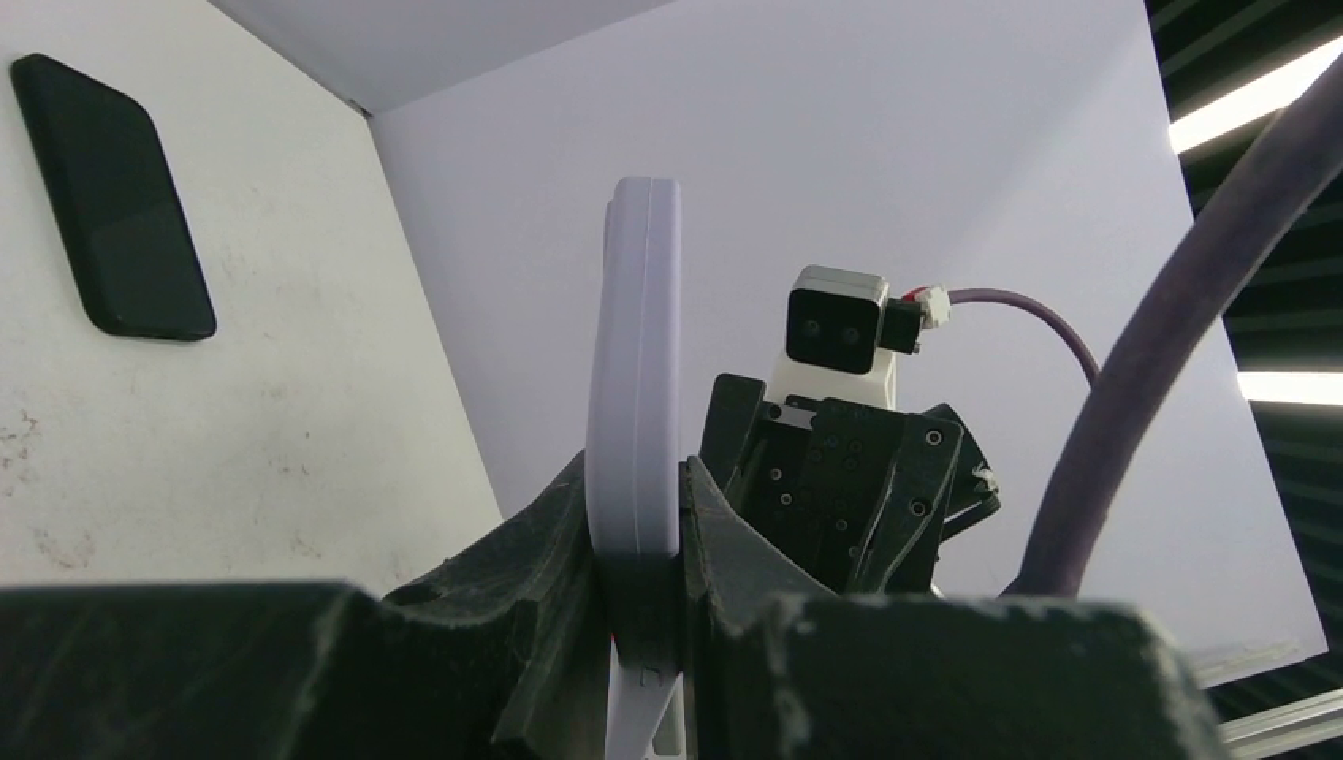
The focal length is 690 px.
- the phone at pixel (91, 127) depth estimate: 366 millimetres.
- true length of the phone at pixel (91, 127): 154 millimetres.
